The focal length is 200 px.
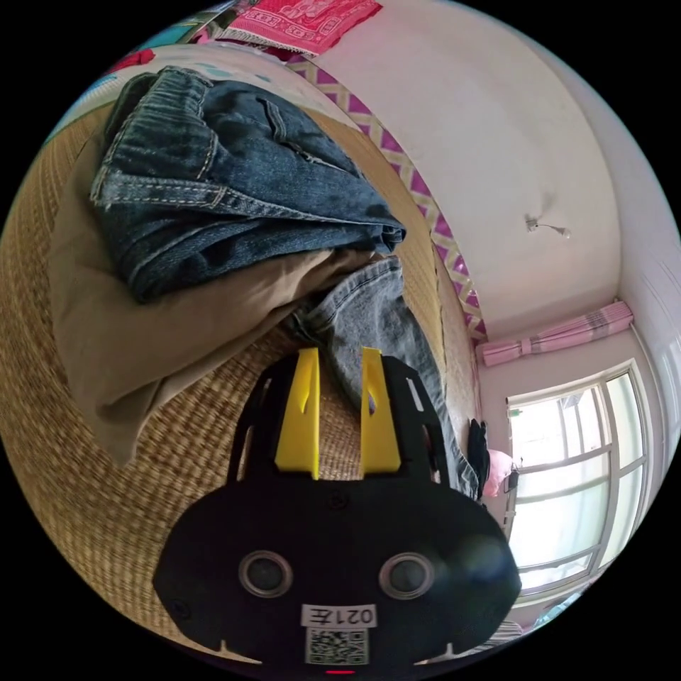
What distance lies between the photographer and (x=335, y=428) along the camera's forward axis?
0.677 feet

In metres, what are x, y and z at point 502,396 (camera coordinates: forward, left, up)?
(1.717, -1.727, -0.541)

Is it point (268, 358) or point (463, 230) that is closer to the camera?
point (268, 358)

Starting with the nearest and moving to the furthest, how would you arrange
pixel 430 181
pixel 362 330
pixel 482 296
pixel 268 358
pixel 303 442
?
pixel 303 442, pixel 268 358, pixel 362 330, pixel 430 181, pixel 482 296

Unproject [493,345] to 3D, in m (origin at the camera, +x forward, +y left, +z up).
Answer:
(1.958, -1.764, 0.000)

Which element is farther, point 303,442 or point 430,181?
point 430,181

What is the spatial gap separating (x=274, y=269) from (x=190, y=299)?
65mm

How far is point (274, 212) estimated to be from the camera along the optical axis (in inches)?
4.76

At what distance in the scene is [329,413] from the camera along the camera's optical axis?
204 mm

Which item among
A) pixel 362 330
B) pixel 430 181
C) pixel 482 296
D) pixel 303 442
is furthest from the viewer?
pixel 482 296

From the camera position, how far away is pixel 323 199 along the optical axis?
15.7cm

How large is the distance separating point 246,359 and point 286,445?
107mm

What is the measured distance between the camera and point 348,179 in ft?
0.604

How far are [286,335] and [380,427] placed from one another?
0.454 ft

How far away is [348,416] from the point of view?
224mm

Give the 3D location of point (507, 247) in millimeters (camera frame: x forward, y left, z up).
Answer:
(1373, -1562, 924)

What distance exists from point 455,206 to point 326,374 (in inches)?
75.83

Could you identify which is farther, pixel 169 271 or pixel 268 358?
pixel 268 358

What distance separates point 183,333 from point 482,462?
1.236 m

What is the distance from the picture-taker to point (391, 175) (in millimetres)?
997

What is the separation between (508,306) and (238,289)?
2574 mm

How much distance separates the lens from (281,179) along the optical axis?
0.113 m

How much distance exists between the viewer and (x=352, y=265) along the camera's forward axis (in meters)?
0.228
